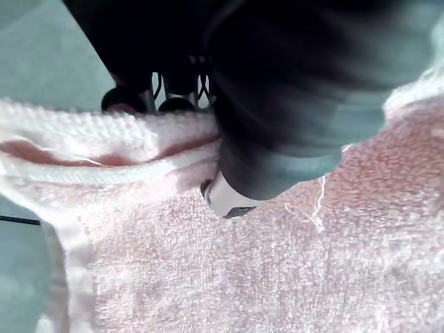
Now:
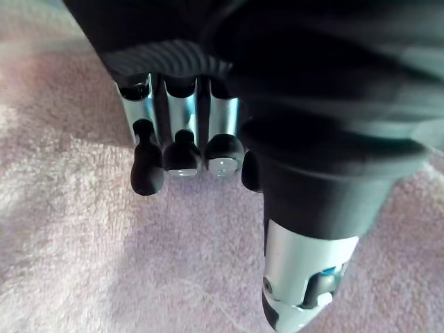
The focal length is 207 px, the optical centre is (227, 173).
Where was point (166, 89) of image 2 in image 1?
on the gripper
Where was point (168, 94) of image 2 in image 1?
on the gripper
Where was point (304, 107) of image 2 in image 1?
on the gripper
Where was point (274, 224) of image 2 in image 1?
on the gripper
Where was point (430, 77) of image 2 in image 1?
on the gripper
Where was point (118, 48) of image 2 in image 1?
on the gripper
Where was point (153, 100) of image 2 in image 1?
on the gripper
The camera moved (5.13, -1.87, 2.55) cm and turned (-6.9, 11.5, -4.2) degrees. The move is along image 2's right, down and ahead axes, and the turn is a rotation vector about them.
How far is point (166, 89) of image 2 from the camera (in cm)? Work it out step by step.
Match in image 1: it moves with the camera, so can't triangulate
Depth ≈ 10.3 cm
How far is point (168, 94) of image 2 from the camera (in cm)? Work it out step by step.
Match in image 1: it moves with the camera, so can't triangulate
Depth ≈ 10.4 cm
